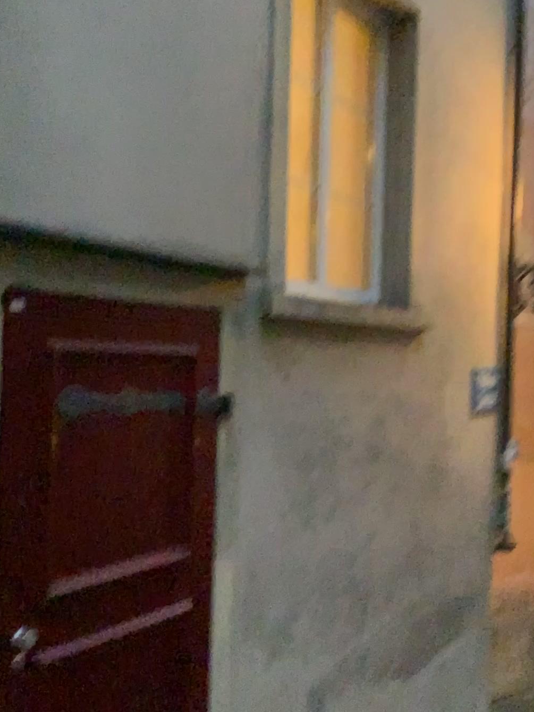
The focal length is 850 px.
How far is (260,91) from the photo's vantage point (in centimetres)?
334

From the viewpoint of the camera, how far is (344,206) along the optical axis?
458 centimetres

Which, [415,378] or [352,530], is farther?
[415,378]

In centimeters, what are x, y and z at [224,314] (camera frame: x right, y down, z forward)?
(-17, -16, 335)

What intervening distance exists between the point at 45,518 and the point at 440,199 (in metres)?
2.97

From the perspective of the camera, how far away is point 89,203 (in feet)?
8.65

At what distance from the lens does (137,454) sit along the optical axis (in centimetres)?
290

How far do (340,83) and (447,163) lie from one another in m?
0.74

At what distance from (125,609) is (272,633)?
115 cm

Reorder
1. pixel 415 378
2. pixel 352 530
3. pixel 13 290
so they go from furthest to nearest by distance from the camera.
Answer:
pixel 415 378 → pixel 352 530 → pixel 13 290

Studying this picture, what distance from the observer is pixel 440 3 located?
4.52 metres

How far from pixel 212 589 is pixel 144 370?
976mm

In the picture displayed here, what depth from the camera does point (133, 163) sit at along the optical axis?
9.18 feet

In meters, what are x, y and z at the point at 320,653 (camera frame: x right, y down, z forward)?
(0.25, 1.42, 4.09)

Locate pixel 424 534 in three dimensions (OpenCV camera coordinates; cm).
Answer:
(85, 96, 461)

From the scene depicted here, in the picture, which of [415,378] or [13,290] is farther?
[415,378]

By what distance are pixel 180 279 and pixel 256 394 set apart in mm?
759

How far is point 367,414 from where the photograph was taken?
419 centimetres

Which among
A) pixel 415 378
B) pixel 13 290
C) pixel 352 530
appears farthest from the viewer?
pixel 415 378

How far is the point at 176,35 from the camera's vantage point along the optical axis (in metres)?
3.02

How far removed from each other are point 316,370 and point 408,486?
96cm

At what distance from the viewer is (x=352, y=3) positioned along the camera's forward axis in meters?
4.47
